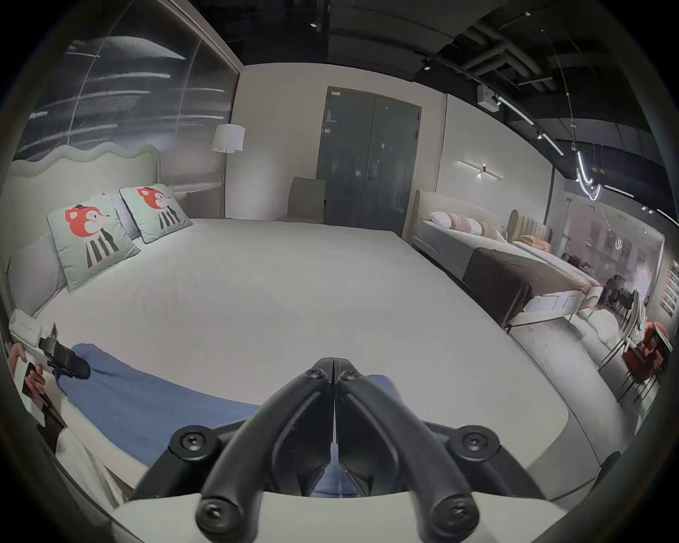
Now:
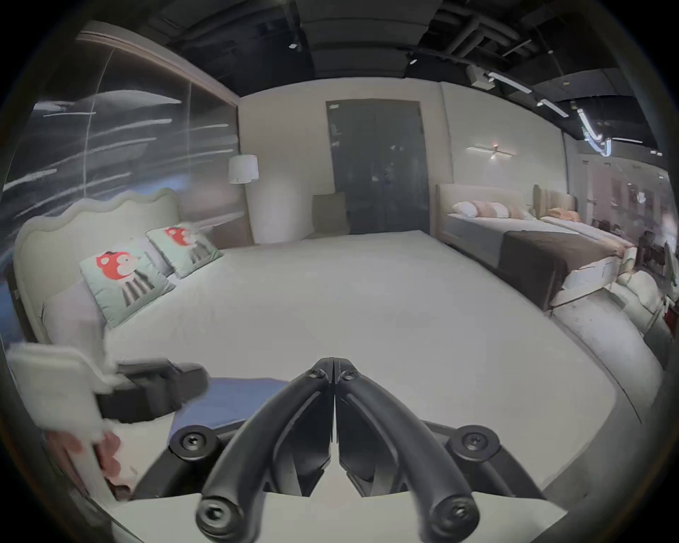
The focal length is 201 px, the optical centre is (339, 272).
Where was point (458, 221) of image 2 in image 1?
[432, 229]
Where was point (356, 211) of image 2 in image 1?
[333, 201]
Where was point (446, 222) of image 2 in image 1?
[419, 228]
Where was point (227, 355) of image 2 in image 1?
[188, 334]
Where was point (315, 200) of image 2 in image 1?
[295, 184]
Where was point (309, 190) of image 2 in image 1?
[290, 172]
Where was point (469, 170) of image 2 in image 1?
[453, 183]
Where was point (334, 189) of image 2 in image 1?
[315, 175]
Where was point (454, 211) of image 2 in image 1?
[430, 219]
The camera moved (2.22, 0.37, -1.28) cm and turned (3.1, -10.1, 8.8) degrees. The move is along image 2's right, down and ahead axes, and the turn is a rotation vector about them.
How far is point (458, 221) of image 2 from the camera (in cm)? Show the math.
Same point in image 1: (432, 229)
Lens distortion: too large to triangulate
Depth by eye ≈ 226.6 cm
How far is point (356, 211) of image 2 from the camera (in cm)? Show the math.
Same point in image 1: (333, 201)
Lens distortion: small
Corrected for the turn = (333, 201) rotated by (-3.1, 10.1, -8.8) degrees = (358, 212)
Parallax in x = 358 − 356 = 2 px, too small to triangulate
Depth by eye ≈ 289.2 cm
